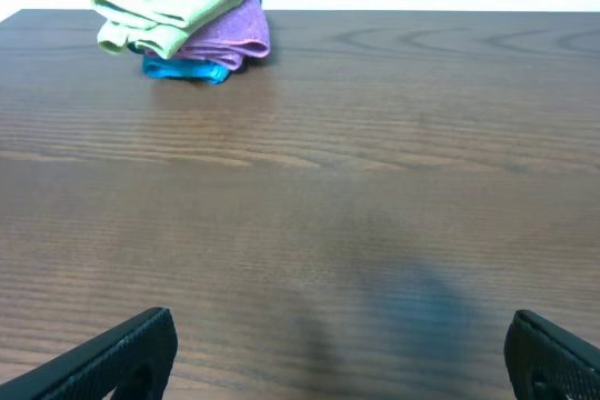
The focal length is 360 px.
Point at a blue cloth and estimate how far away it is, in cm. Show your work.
Pixel: (160, 68)
Edge pixels: (142, 66), (228, 74)
Apparent span = √((228 - 142)² + (74 - 66)²) = 86 px
Real span ≈ 10.3 cm
Distance = focal length · real span / apparent span = 360 · 10.3 / 86 = 43.1 cm
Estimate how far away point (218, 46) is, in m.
0.379
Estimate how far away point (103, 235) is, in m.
0.272
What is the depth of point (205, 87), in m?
0.408
